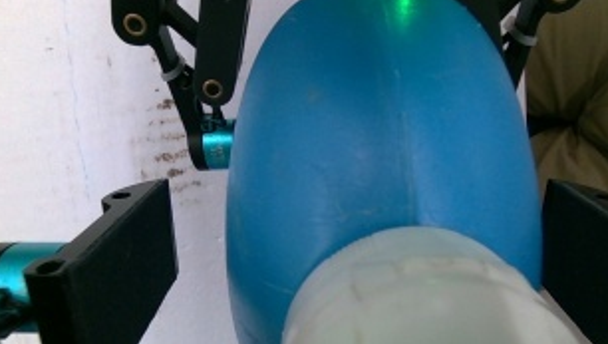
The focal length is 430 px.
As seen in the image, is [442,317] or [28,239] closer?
[442,317]

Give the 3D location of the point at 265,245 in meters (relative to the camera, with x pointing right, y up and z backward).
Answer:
(-0.008, -0.015, -0.085)

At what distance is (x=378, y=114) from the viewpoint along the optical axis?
0.223ft

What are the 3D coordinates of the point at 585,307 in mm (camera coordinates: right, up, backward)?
(57, -28, -85)

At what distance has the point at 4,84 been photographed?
28.9cm

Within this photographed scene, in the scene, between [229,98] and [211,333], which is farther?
[211,333]

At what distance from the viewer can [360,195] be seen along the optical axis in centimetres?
6.6

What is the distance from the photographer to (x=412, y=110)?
0.068 metres

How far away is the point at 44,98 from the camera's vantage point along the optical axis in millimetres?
290

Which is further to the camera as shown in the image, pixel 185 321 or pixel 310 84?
pixel 185 321

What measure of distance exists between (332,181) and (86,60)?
276 mm

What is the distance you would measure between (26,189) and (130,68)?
0.108 metres

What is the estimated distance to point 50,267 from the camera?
0.068 m

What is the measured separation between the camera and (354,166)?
0.067 metres

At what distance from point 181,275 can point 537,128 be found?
412mm

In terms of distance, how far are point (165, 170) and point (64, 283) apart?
0.235 m

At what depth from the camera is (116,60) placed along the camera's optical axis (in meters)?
0.288
